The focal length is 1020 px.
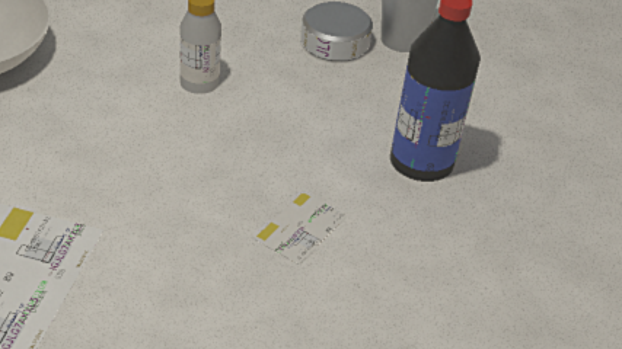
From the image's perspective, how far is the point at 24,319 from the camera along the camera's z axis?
0.89 metres

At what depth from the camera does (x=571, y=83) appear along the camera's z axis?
1234 millimetres

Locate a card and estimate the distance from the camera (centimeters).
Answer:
(300, 227), 101.2 centimeters

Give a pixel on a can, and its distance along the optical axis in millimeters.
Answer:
(335, 31), 1214 millimeters

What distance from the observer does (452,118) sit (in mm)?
1028

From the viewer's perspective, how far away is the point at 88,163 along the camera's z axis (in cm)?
105.5

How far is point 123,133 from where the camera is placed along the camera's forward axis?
3.596ft

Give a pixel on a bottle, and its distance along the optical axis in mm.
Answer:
[436, 93], 1005 mm

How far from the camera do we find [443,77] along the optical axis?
99.1cm
